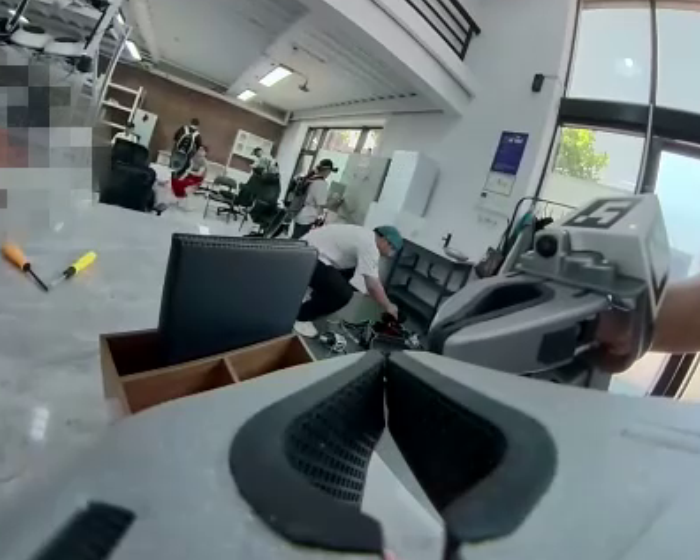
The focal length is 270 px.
1. Along the viewing direction, how far away is the spot at pixel (395,211) (metres)?
2.80 m.
2. depth of the spot at pixel (228,2)
(in metres)
1.89 m.
3. Let me check the distance from the spot at pixel (213,274) to the spot at pixel (531,186). (in metres)
2.77 m.
4. Which object has the greater depth, the spot at pixel (414,172) or the spot at pixel (499,249)?
The spot at pixel (414,172).
5. Which has more distance from the camera: the spot at pixel (531,186) or the spot at pixel (213,274)?
The spot at pixel (531,186).
6. Give me the range from the camera to the spot at pixel (552,355). (in metres)
0.12 m.
